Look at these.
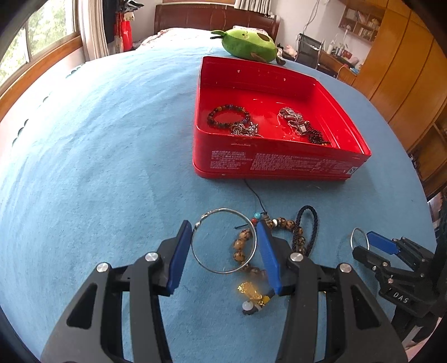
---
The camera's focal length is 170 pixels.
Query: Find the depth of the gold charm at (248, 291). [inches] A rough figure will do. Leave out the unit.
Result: 5
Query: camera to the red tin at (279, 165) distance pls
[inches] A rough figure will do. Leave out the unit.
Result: 7
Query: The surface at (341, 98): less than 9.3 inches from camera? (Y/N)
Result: N
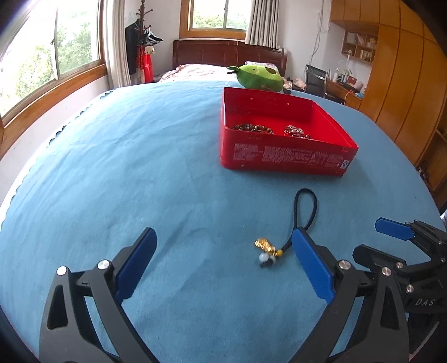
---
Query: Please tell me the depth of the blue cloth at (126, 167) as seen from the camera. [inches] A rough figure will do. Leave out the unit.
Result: 10
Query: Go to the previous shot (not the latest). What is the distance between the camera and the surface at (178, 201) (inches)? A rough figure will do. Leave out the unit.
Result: 7
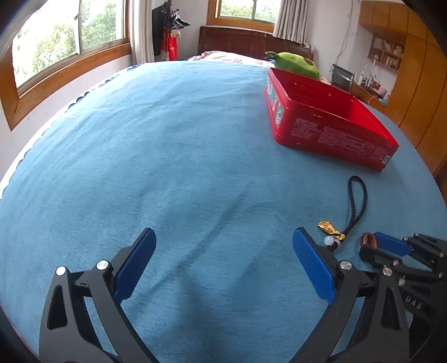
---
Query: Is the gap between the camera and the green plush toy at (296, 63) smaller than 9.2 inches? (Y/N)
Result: N
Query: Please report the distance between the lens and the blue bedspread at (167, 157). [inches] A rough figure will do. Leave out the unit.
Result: 8
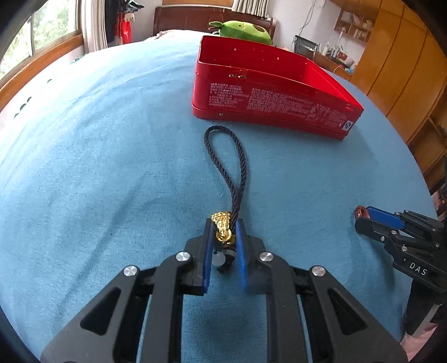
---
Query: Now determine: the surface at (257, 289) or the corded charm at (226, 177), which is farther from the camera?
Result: corded charm at (226, 177)
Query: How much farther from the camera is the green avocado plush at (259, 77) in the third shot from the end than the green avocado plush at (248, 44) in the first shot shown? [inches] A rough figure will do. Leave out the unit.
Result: 6
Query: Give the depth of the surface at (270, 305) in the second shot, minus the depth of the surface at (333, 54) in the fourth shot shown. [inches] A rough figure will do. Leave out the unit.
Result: -68
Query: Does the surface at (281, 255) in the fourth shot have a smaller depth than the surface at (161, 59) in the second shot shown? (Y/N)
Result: Y
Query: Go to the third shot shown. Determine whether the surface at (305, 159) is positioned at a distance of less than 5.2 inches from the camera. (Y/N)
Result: N
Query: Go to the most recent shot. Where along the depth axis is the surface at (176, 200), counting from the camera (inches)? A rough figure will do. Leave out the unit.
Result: 5
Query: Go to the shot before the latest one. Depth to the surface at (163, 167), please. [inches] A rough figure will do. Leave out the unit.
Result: 7
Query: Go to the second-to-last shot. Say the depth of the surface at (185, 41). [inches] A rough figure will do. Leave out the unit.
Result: 76
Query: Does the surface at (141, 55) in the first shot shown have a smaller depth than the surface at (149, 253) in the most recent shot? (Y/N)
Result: N
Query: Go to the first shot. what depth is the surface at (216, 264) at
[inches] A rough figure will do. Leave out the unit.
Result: 6
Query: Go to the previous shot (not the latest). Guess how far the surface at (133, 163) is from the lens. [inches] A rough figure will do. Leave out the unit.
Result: 7
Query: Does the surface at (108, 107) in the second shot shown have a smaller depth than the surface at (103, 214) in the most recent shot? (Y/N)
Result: N
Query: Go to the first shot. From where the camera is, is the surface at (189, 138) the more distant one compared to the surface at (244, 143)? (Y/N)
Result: Y
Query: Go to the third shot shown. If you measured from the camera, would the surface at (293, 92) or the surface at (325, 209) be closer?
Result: surface at (325, 209)
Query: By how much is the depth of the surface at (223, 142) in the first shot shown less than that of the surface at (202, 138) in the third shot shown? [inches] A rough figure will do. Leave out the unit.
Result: 3
